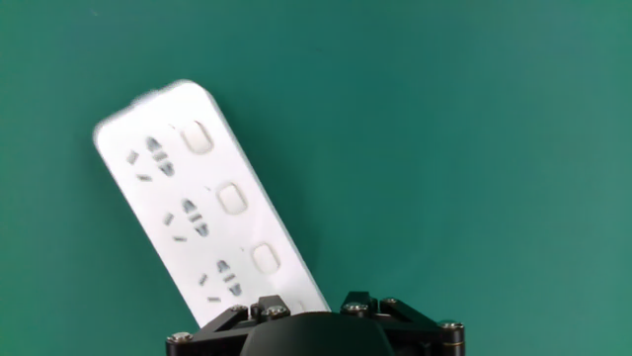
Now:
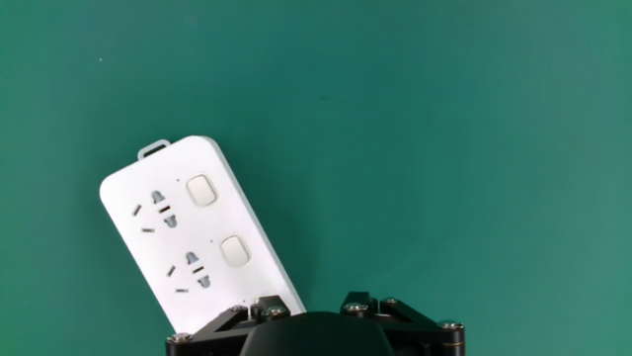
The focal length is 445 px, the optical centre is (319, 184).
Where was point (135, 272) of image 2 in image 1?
[133, 226]
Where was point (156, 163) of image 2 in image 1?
[150, 111]
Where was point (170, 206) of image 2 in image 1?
[166, 154]
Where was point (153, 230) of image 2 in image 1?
[150, 178]
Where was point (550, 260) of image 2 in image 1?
[553, 210]
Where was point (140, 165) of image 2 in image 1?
[134, 113]
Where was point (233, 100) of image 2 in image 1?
[228, 52]
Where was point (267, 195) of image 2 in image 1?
[263, 147]
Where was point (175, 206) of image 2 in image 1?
[171, 153]
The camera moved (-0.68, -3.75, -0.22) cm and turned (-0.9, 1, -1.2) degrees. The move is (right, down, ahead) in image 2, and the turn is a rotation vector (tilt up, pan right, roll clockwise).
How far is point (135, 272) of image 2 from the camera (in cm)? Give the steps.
Same point in image 1: (133, 226)
Lens distortion: small
With the camera's turn undone = (133, 226) rotated by (0.9, -1, 1.2) degrees = (123, 215)
Disparity in y = 215 - 272 = -57 px
Pixels from centre = 215 - 184 = 31 px
Depth = (focal length · move down - pixels from centre · move ahead) / disparity = (445 · (-3.75) - 31 · (-0.22)) / (-57) = (-1668.75 - (-6.82)) / (-57) = -1661.93 / (-57) = 29.2 cm
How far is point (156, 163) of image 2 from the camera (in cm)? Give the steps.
Same point in image 1: (150, 111)
Lens distortion: small
With the camera's turn undone = (150, 111) rotated by (0.9, -1, 1.2) degrees = (142, 100)
Disparity in y = 100 - 163 = -63 px
Pixels from centre = 100 - 184 = -84 px
Depth = (focal length · move down - pixels from centre · move ahead) / disparity = (445 · (-3.75) - (-84) · (-0.22)) / (-63) = (-1668.75 - 18.48) / (-63) = -1687.23 / (-63) = 26.8 cm
